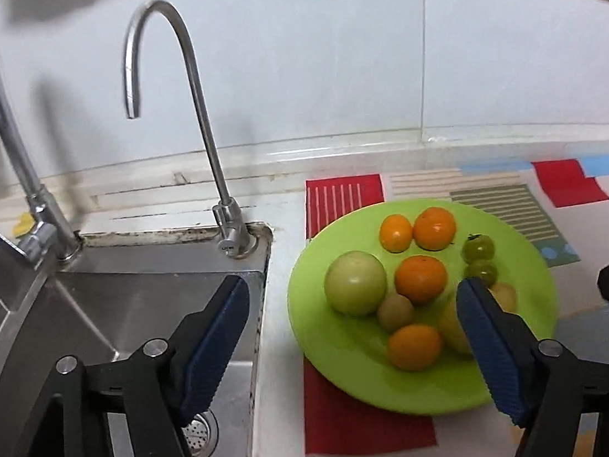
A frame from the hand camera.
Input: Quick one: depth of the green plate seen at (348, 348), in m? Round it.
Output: 0.22 m.
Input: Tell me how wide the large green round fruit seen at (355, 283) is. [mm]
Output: 46 mm.
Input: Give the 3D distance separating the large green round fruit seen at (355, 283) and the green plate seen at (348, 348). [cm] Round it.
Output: 5 cm.
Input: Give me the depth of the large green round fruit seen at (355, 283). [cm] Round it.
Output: 24 cm.
